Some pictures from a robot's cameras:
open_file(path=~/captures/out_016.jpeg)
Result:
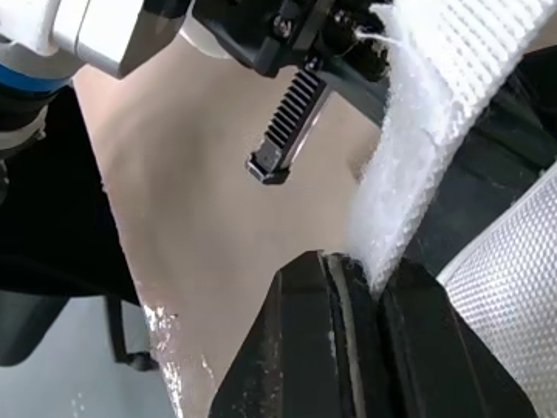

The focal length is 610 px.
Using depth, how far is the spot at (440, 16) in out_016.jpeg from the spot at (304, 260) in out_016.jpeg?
0.036 meters

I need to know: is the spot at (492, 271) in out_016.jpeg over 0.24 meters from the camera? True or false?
False

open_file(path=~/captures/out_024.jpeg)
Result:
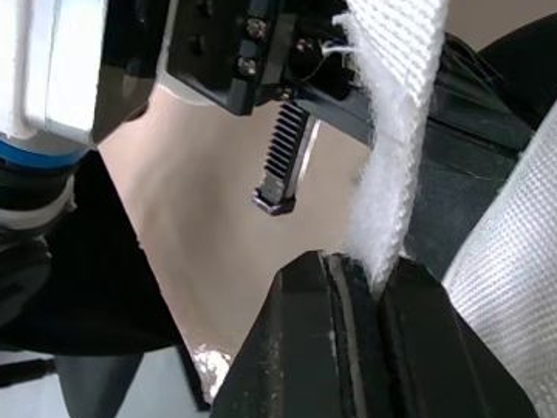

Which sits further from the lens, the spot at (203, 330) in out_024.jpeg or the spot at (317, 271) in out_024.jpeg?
The spot at (203, 330) in out_024.jpeg

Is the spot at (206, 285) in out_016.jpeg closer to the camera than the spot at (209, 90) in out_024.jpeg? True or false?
False

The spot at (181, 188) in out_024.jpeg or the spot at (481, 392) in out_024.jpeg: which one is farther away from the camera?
The spot at (181, 188) in out_024.jpeg

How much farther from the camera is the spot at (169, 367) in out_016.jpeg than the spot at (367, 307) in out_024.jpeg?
0.190 meters

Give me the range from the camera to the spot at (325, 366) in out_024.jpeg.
0.063 meters

